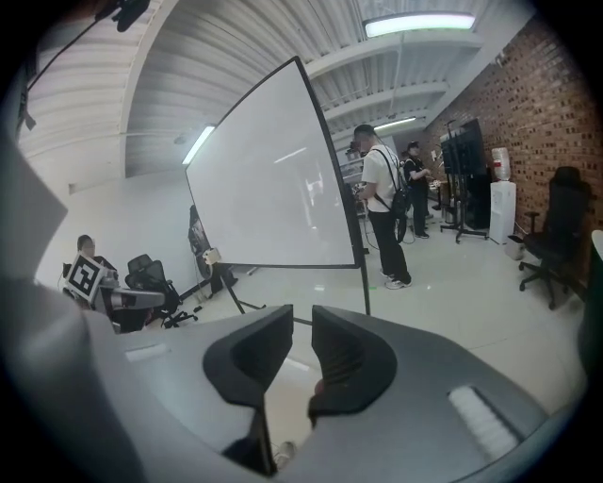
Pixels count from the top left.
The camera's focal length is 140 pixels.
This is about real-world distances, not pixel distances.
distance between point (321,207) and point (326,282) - 1.57 metres
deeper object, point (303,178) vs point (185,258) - point (185,258)
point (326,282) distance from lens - 1.89 metres
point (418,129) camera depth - 2.98 metres
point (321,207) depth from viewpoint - 0.52 metres
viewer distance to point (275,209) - 0.62 metres
